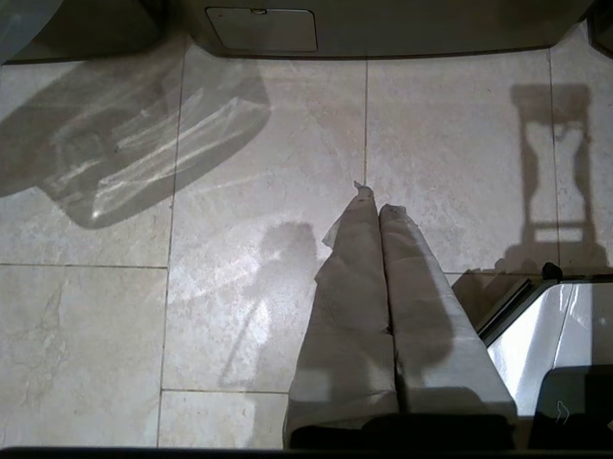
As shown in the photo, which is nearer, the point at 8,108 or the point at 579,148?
the point at 579,148

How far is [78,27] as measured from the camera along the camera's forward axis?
2.325ft

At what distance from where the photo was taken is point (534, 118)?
2.329ft

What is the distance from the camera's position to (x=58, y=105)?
31.13 inches

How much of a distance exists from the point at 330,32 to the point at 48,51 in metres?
0.506

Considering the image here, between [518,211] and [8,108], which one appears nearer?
[518,211]

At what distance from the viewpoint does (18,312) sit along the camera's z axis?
747 mm

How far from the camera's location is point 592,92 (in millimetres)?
707

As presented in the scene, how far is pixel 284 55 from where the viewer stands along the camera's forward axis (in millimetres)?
746

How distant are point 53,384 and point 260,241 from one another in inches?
16.57

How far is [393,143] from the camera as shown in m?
0.728

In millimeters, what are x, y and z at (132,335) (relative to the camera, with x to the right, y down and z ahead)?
(-294, 180, 723)

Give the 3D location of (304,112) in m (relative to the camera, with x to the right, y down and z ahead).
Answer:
(-0.003, -0.210, 0.750)

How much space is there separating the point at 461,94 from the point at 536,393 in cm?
51.9

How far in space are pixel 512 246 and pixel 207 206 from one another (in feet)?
1.747

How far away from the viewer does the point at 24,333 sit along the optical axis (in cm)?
74.1

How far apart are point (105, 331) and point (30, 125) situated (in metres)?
0.402

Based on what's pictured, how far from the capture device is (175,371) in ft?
2.321

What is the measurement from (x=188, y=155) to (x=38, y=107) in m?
0.295

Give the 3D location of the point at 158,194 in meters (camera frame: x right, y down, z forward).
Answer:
(-0.259, -0.062, 0.752)

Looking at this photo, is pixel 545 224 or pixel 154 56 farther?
pixel 154 56
